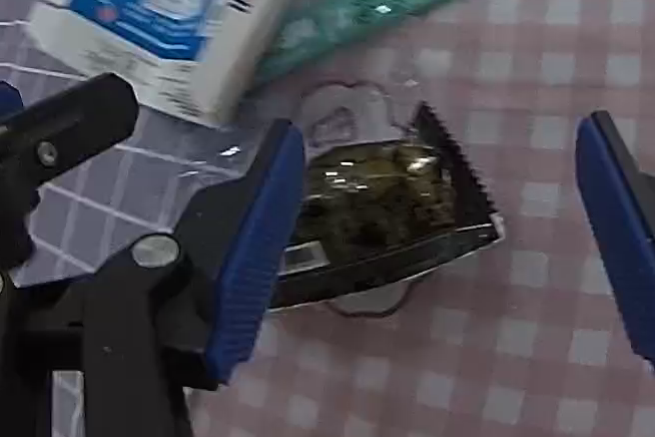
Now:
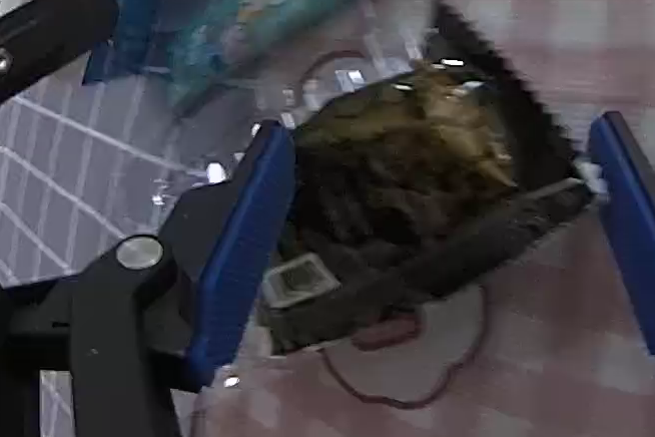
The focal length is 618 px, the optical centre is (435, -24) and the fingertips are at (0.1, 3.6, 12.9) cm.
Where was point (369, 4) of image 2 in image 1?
[352, 50]
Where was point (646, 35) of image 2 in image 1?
[534, 75]
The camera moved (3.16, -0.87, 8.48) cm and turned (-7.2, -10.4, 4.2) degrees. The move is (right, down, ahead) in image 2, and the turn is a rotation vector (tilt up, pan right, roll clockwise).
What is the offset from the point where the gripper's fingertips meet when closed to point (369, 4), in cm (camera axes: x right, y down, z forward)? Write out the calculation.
Same point in image 1: (352, 50)
Lens distortion: small
Without the rotation = (352, 50) rotated by (7.2, 10.4, -4.2) degrees = (468, -27)
Disparity in x = 468 - 369 = 99 px
Pixels from centre = 468 - 435 = 33 px
Depth = (focal length × move right - pixels from centre × move ahead) / disparity = (618 × 3.16 - 33 × 8.48) / 99 = (1952.88 - 279.84) / 99 = 1673.04 / 99 = 16.9 cm
Right of the camera = (x - centre x) × depth / focal length = (369 - 435) × 16.9 / 618 = -1.8 cm
Down from the camera = (y - centre y) × depth / focal length = (4 - (-24)) × 16.9 / 618 = 0.8 cm
From the fingertips = (right, down, depth) - fingertips = (-1.8, 0.8, 16.9) - (0.1, 3.6, 12.9) = (-1.9, -2.8, 4.0) cm
Would closing now pinch that exact spot? no
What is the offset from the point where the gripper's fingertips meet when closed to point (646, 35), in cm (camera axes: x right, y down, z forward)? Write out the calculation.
Same point in image 1: (534, 75)
Lens distortion: small
Without the rotation = (534, 75) rotated by (7.2, 10.4, -4.2) degrees = (656, -13)
Disparity in y = -13 - 35 = -48 px
Pixels from centre = -13 - (-24) = 11 px
Depth = (focal length × move down - pixels from centre × move ahead) / disparity = (618 × (-0.87) - 11 × 8.48) / (-48) = (-537.66 - 93.28) / (-48) = -630.94 / (-48) = 13.1 cm
Right of the camera ≈ 4.7 cm
Down from the camera ≈ 1.3 cm
From the fingertips = (right, down, depth) - fingertips = (4.7, 1.3, 13.1) - (0.1, 3.6, 12.9) = (4.6, -2.3, 0.2) cm
Would closing now pinch that exact spot? no
